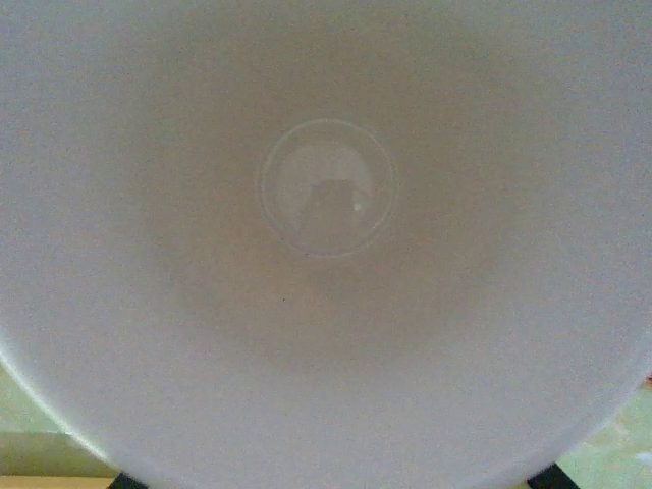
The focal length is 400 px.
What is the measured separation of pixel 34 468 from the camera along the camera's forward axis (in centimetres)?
15.9

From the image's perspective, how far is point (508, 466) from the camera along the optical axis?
4.8 cm

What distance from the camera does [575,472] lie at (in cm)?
17.1

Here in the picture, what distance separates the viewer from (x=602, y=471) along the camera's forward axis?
0.171 meters

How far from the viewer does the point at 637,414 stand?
16.8 cm

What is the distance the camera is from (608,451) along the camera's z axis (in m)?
0.170

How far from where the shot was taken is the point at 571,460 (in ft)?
0.557

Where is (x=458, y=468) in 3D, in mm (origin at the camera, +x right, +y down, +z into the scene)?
(16, 28, 49)

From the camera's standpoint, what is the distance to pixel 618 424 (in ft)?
0.551

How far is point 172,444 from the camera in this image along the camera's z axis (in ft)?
0.158
